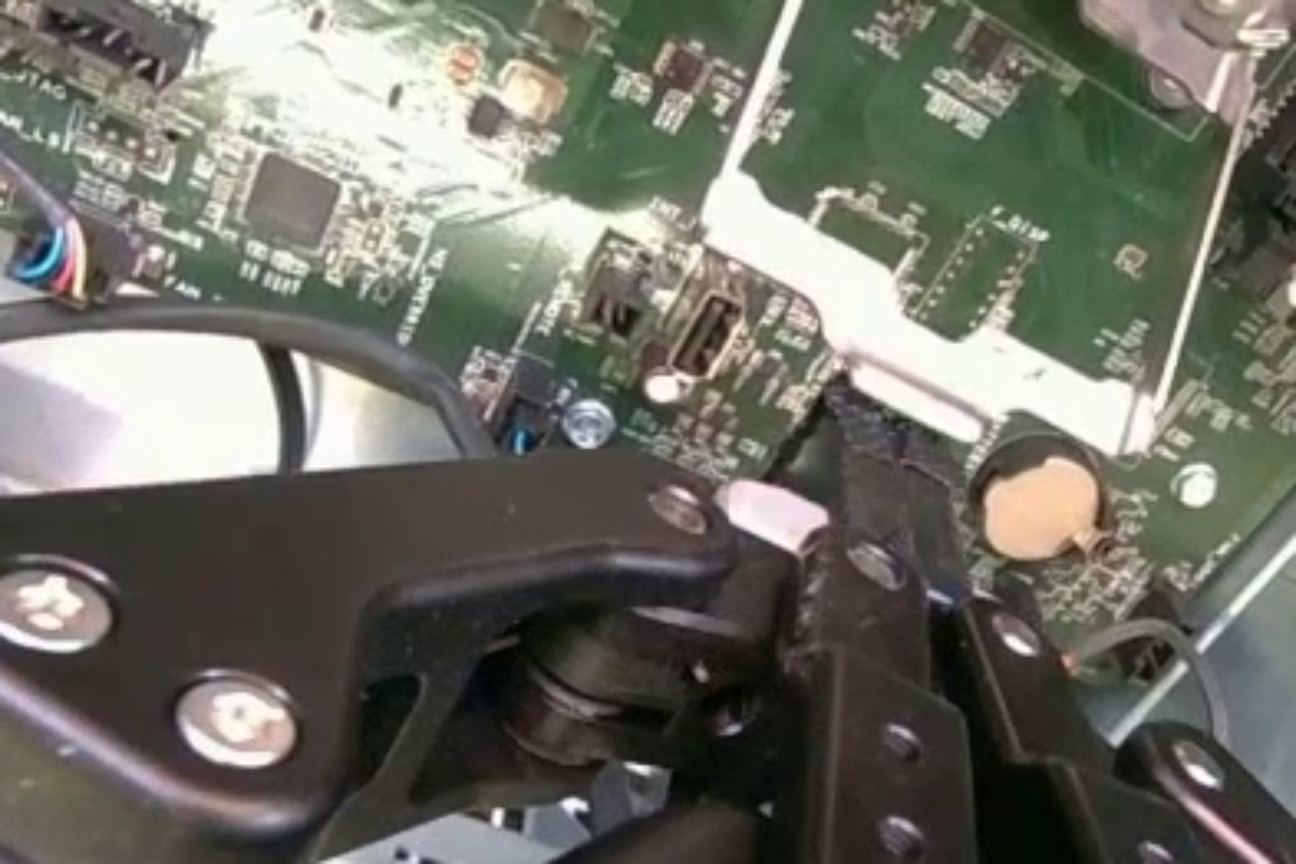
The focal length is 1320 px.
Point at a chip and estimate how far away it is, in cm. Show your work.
Position in the image: (295, 199)
Edge pixels: (253, 188), (332, 219)
Apparent size = √((332 - 253)² + (219 - 188)²) = 85 px
True size ≈ 1.1 cm
Depth = focal length · true size / apparent size = 1320 · 1.1 / 85 = 17.1 cm
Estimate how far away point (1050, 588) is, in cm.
23.0
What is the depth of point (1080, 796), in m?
0.099
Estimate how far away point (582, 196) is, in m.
0.184
